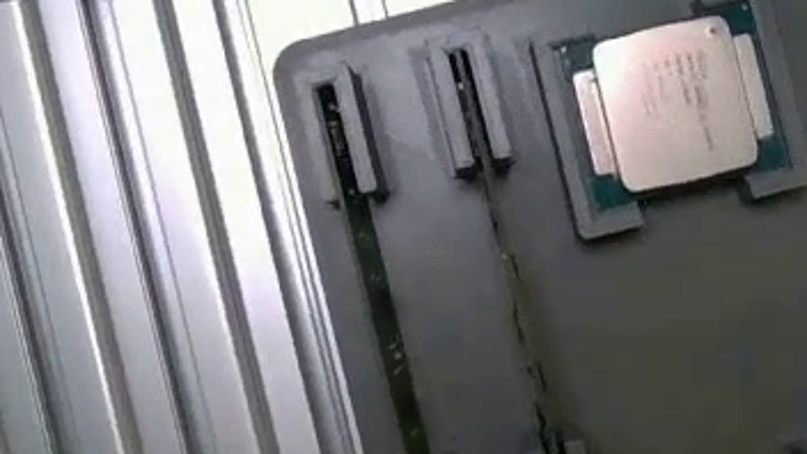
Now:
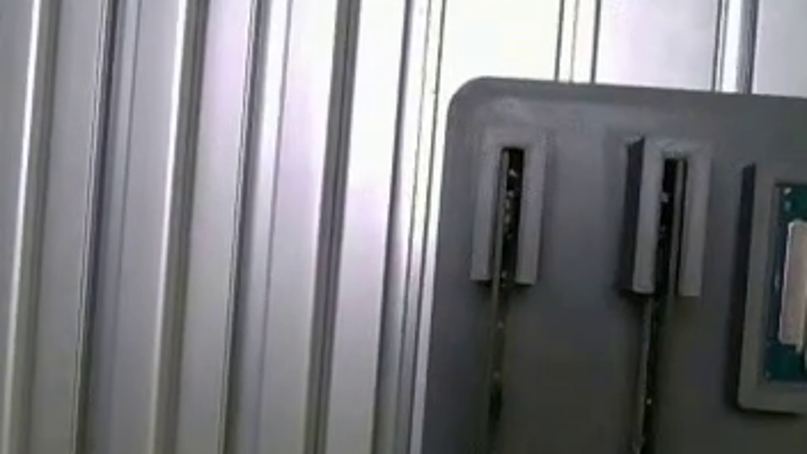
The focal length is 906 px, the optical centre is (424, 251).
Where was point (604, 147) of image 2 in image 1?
[410, 67]
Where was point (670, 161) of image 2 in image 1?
[452, 55]
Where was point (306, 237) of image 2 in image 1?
[192, 224]
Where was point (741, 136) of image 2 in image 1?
[512, 19]
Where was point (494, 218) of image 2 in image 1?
[325, 147]
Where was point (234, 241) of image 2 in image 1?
[134, 247]
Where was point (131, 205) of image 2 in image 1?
[38, 246]
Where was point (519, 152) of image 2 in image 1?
[329, 88]
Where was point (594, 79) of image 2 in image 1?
[387, 14]
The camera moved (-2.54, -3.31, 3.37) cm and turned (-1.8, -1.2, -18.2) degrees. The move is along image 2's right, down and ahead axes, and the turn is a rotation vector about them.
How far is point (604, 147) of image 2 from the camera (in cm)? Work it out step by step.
In image 1: (410, 67)
Lens distortion: small
Without the rotation = (410, 67) rotated by (1.8, 1.2, 18.2) degrees = (492, 45)
Parallax in x = 492 - 604 = -112 px
Pixels from centre = 492 - 424 = 68 px
Depth = (focal length * move right - pixels from centre * move ahead) / parallax = (906 * (-2.54) - 68 * 3.37) / (-112) = (-2301.24 - 229.16) / (-112) = -2530.4 / (-112) = 22.6 cm
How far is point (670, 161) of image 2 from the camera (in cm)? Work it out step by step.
In image 1: (452, 55)
Lens distortion: small
Without the rotation = (452, 55) rotated by (1.8, 1.2, 18.2) degrees = (536, 47)
Parallax in x = 536 - 670 = -134 px
Pixels from centre = 536 - 424 = 112 px
Depth = (focal length * move right - pixels from centre * move ahead) / parallax = (906 * (-2.54) - 112 * 3.37) / (-134) = (-2301.24 - 377.44) / (-134) = -2678.68 / (-134) = 20.0 cm
